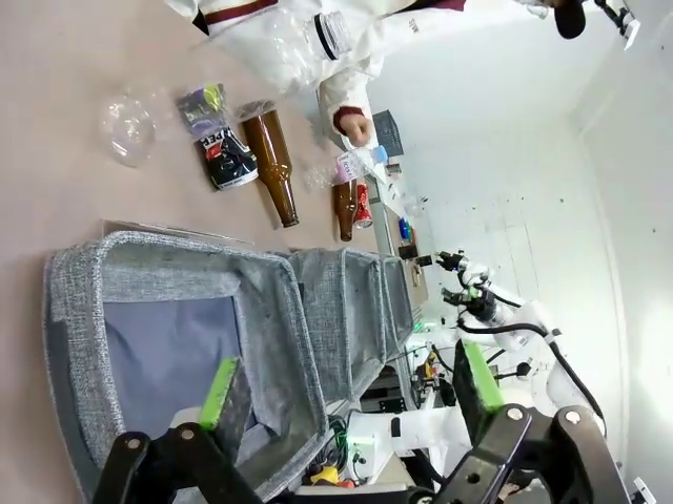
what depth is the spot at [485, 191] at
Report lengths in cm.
Depth: 317.6 cm.
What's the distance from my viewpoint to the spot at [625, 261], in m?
It's roughly 2.654 m from the lens.
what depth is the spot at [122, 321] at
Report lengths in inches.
About 11.0 in.
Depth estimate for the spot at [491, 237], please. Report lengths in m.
Its depth is about 3.179 m.
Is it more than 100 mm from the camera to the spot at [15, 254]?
Yes
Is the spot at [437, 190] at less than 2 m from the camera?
No
